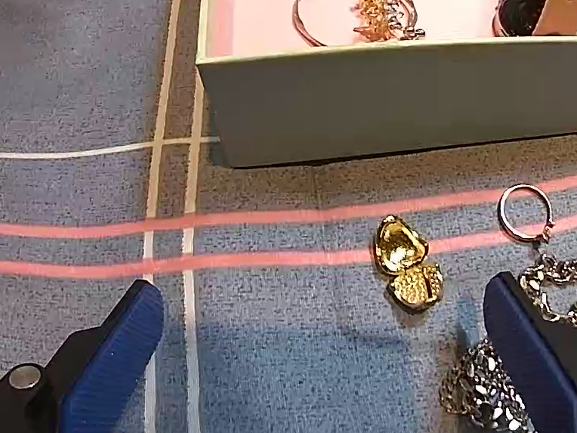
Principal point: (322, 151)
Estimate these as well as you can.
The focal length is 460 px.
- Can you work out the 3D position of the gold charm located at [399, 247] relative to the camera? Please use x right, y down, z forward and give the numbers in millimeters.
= [22, 27, 133]
